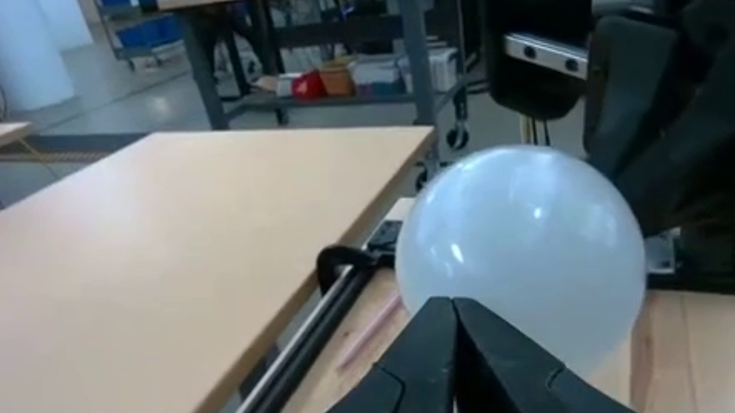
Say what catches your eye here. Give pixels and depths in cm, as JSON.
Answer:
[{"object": "lightbulb", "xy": [520, 255], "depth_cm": 14.0}]

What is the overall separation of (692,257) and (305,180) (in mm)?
605

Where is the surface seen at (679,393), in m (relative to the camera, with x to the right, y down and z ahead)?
(0.242, 0.146, 0.396)

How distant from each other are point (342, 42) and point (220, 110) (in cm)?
67.1

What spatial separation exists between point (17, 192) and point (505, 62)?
136.29 inches

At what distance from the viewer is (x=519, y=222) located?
14.4cm

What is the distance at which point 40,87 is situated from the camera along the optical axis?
427.5 centimetres

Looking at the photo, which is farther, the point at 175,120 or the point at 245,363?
the point at 175,120

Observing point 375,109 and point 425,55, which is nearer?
point 425,55

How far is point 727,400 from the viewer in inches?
15.00

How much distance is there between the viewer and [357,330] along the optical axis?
1.783ft

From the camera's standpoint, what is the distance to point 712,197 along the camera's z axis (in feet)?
0.562

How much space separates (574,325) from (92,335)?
0.620m

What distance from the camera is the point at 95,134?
3.760m

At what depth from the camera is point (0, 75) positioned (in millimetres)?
4150

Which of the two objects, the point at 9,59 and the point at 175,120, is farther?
the point at 9,59

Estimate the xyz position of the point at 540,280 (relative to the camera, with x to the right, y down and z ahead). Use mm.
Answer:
(45, 19, 138)

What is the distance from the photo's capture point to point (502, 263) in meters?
0.141
